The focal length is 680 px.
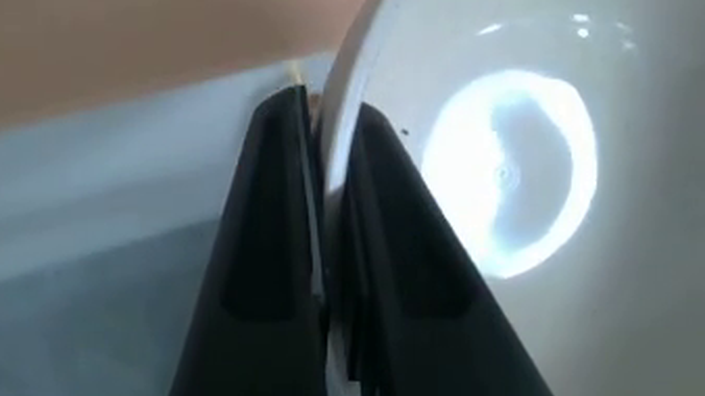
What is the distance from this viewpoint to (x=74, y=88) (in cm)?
26.1

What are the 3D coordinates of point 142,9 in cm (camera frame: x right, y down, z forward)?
(-8.7, -7.8, 27.0)

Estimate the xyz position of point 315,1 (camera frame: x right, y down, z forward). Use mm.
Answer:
(-16, -85, 289)

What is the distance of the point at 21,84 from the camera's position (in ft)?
0.837

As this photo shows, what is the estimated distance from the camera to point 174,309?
923 mm

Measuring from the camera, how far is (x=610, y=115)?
6.83 inches

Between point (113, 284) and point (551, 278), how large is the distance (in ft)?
2.663

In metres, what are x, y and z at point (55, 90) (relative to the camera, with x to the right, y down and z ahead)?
(-0.119, -0.043, 0.259)

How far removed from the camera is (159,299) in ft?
3.006

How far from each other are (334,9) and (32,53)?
0.418 feet

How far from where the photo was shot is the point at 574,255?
0.179 meters

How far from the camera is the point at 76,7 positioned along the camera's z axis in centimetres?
26.4

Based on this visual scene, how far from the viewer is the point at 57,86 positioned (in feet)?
0.849

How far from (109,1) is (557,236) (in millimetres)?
197

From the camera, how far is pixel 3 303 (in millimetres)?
841
